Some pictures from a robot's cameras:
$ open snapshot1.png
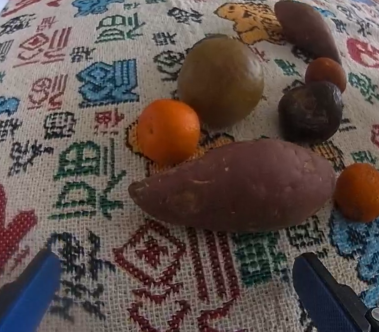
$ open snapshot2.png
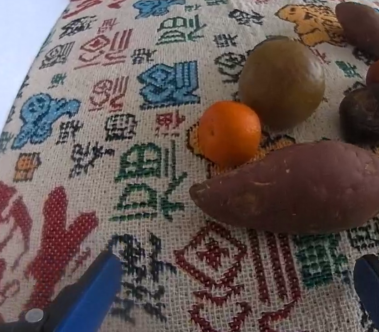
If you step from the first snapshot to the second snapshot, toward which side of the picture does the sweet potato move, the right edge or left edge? Right edge.
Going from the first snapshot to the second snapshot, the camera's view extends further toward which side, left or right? Left.
